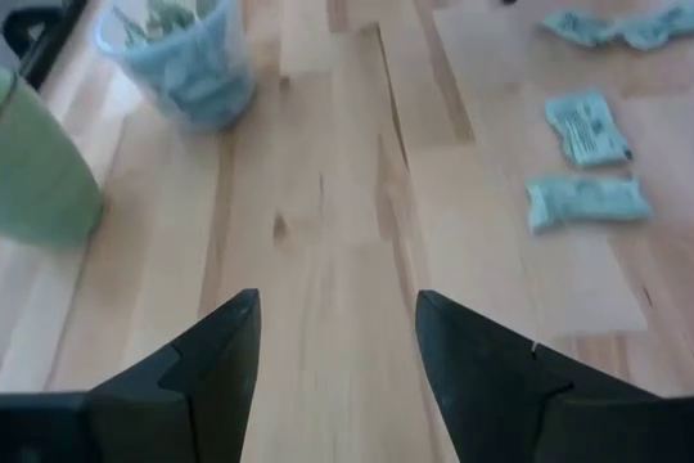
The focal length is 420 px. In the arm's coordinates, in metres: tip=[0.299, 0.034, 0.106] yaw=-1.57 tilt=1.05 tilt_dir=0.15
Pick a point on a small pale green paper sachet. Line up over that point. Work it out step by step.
Small pale green paper sachet: pixel (576, 198)
Where the gripper would land: (382, 417)
Gap right in the image ≈ 0.114 m
Gap up in the image ≈ 0.097 m
Image right, in the arm's axes = (cos(yaw), sin(yaw)) = (cos(-1.57), sin(-1.57)) = (0.001, -1.000)
Image up, in the arm's axes = (-sin(yaw), cos(yaw)) = (1.000, 0.001)
Move = gap right · image right + gap up · image up = 0.114 · (0.001, -1.000) + 0.097 · (1.000, 0.001) = (0.097, -0.114) m
Target = tip + move = (0.299, 0.034) + (0.097, -0.114) = (0.396, -0.080) m
Length of the move = √(0.097² + (-0.114)²) = 0.150 m
Already lined up (within 0.02 m)? 0.150 ≥ 0.02, so no
